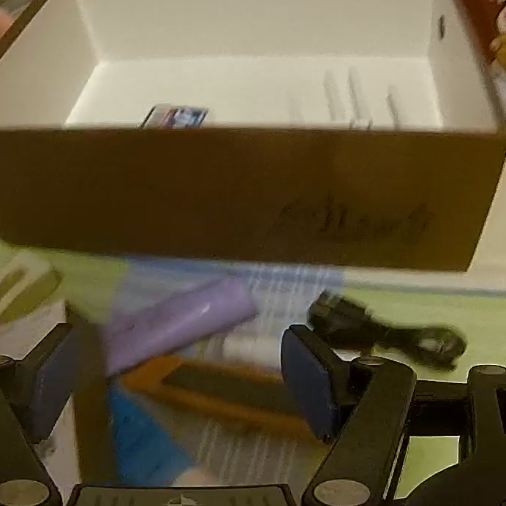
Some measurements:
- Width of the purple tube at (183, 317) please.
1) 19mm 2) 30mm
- 2
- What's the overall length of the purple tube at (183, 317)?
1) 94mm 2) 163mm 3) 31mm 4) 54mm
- 1
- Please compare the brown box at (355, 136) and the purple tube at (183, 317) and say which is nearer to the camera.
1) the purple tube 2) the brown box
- 2
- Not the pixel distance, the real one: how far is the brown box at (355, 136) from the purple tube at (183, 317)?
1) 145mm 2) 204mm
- 1
